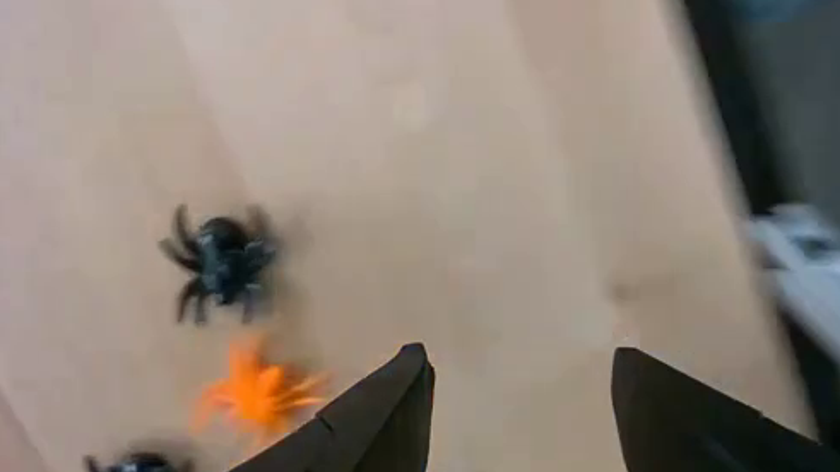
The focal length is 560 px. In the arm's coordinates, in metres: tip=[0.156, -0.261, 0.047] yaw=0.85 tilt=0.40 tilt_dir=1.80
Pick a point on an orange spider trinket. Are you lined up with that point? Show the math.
Orange spider trinket: pixel (259, 390)
Spot straight below the gripper: (467, 338)
Offset right in the image: about -0.059 m
Offset up in the image: about -0.012 m
Image right, in the arm's axes = (cos(yaw), sin(yaw)) = (cos(0.85), sin(0.85)) = (0.660, 0.751)
Image up, in the arm's axes = (-sin(yaw), cos(yaw)) = (-0.751, 0.660)
Move = offset right * image right + offset up * image up = -0.059 * (0.660, 0.751) + (-0.012) * (-0.751, 0.660) = (-0.030, -0.052) m
New position = tip + move = (0.156, -0.261) + (-0.030, -0.052) = (0.126, -0.313) m
Distance to move = sqrt((-0.030)^2 + (-0.052)^2) = 0.060 m
Lined up (within 0.02 m)? 0.060 >= 0.02, so no
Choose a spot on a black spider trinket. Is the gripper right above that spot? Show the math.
Black spider trinket: pixel (219, 262)
Spot straight below the gripper: (467, 338)
Offset right in the image: about -0.067 m
Offset up in the image: about 0.023 m
Image right, in the arm's axes = (cos(yaw), sin(yaw)) = (cos(0.85), sin(0.85)) = (0.660, 0.751)
Image up, in the arm's axes = (-sin(yaw), cos(yaw)) = (-0.751, 0.660)
Move = offset right * image right + offset up * image up = -0.067 * (0.660, 0.751) + 0.023 * (-0.751, 0.660) = (-0.061, -0.035) m
New position = tip + move = (0.156, -0.261) + (-0.061, -0.035) = (0.095, -0.296) m
Distance to move = sqrt((-0.061)^2 + (-0.035)^2) = 0.070 m
Lined up (within 0.02 m)? 0.070 >= 0.02, so no
